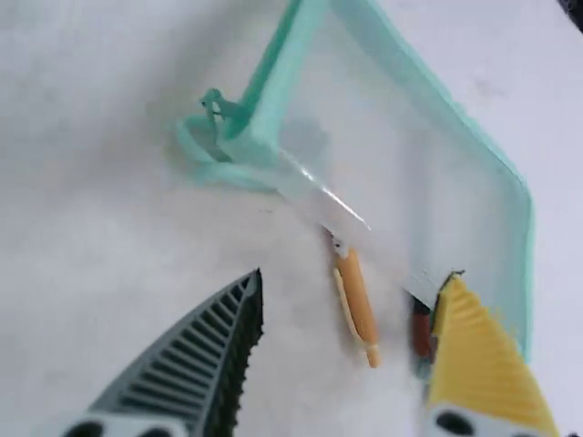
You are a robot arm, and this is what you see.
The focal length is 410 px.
Q: need distance the point at (202, 25) to the point at (567, 294)
Give it in meters. No need to be exact. Digits only.
A: 0.34
Q: need distance the point at (437, 162) to the point at (198, 196)
Give it in meters. No need to be exact. Digits only.
A: 0.15
Q: need distance the point at (159, 85) to the point at (561, 234)
Give it in meters. No need to be exact. Digits only.
A: 0.33
Q: Is distance camera to the point at (511, 186) smaller than 0.73 m? Answer yes or no.
A: yes
Q: camera to the point at (202, 25) distance pls
Give it in meters. No need to be exact. Digits only.
A: 0.19
Q: Checking: how far is the point at (437, 162) from my camera right now (meters)? No need to be exact. Digits only.
A: 0.25
